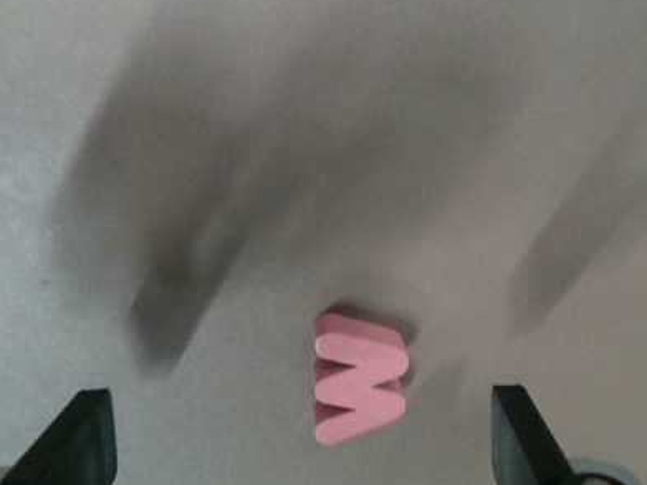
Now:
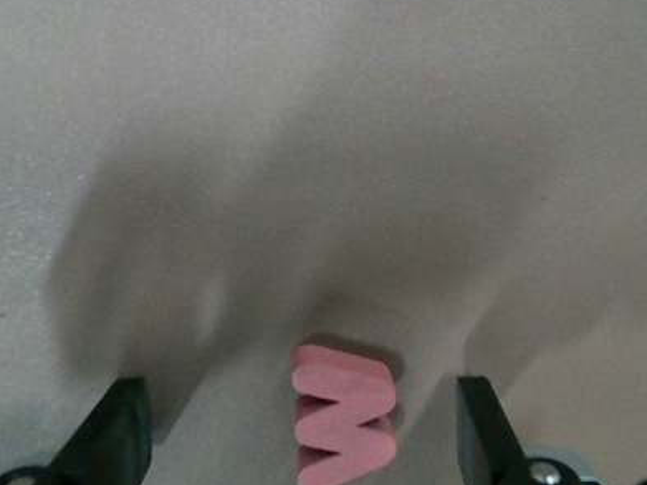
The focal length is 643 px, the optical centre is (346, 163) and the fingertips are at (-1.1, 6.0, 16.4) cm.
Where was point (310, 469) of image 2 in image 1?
[326, 422]
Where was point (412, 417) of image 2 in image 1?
[422, 375]
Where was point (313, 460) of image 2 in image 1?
[329, 415]
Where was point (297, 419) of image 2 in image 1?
[316, 379]
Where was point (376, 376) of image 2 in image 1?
[391, 344]
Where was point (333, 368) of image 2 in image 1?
[352, 337]
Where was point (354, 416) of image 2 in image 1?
[370, 379]
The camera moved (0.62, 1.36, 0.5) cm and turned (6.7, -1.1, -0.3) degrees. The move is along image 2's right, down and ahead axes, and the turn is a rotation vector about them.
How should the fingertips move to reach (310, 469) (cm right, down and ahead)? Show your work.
In image 1: (326, 422)
Lens distortion: small
With the camera's turn undone = (326, 422) rotated by (-6.7, 1.1, 0.3) degrees = (336, 514)
Shift in y = 514 - 469 = 45 px
Pixels from centre = 514 - 163 = 351 px
Depth = (focal length * move down - pixels from centre * move ahead) / shift = (643 * 1.36 - 351 * 0.5) / 45 = (874.48 - 175.5) / 45 = 698.98 / 45 = 15.5 cm
Right of the camera = (x - centre x) * depth / focal length = (310 - 346) * 15.5 / 643 = -0.9 cm
Down from the camera = (y - centre y) * depth / focal length = (469 - 163) * 15.5 / 643 = 7.4 cm
From the fingertips = (right, down, depth) - fingertips = (-0.9, 7.4, 15.5) - (-1.1, 6.0, 16.4) = (0.2, 1.4, -0.9) cm
Between the fingers? maybe
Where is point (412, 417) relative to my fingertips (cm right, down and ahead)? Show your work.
In image 1: (422, 375)
Lens distortion: small
With the camera's turn undone = (422, 375) rotated by (-6.7, 1.1, 0.3) degrees = (437, 463)
Shift in y = 463 - 417 = 46 px
Pixels from centre = 463 - 163 = 300 px
Depth = (focal length * move down - pixels from centre * move ahead) / shift = (643 * 1.36 - 300 * 0.5) / 46 = (874.48 - 150) / 46 = 724.48 / 46 = 15.7 cm
Right of the camera = (x - centre x) * depth / focal length = (412 - 346) * 15.7 / 643 = 1.6 cm
Down from the camera = (y - centre y) * depth / focal length = (417 - 163) * 15.7 / 643 = 6.2 cm
From the fingertips = (right, down, depth) - fingertips = (1.6, 6.2, 15.7) - (-1.1, 6.0, 16.4) = (2.7, 0.2, -0.7) cm
Between the fingers? maybe
